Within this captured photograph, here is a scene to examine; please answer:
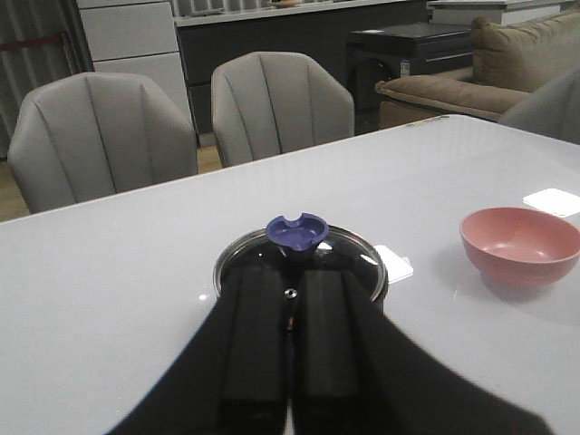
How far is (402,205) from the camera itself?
74.4 cm

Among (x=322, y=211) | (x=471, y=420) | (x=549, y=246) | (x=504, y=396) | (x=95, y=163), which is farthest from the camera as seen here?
(x=95, y=163)

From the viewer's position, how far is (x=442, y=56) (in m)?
2.050

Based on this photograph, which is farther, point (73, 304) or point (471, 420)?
point (73, 304)

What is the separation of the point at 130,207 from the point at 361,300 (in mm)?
797

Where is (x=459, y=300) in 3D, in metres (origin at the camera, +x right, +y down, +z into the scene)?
(0.194, 0.119, 0.515)

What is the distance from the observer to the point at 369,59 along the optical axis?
2264 mm

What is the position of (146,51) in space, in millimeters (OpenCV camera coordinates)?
(-935, -946, 2896)

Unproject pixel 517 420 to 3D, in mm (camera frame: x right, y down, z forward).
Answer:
(32, 31, 62)

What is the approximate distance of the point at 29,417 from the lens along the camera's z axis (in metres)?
0.418

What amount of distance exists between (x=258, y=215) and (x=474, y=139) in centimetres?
55.4

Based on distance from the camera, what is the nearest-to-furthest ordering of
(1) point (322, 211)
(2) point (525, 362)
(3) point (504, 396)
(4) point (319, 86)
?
1. (3) point (504, 396)
2. (2) point (525, 362)
3. (1) point (322, 211)
4. (4) point (319, 86)

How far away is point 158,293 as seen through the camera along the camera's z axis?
0.579 metres

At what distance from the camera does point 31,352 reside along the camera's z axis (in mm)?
499

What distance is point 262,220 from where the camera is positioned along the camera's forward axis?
0.737m

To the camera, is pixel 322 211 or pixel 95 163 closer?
pixel 322 211

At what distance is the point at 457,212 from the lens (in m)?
0.706

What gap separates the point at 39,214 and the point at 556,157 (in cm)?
99.0

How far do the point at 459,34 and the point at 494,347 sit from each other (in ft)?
6.279

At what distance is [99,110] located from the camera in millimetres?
1291

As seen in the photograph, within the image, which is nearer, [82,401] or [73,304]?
[82,401]

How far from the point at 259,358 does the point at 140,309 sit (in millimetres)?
516

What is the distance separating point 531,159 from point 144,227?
0.735 meters
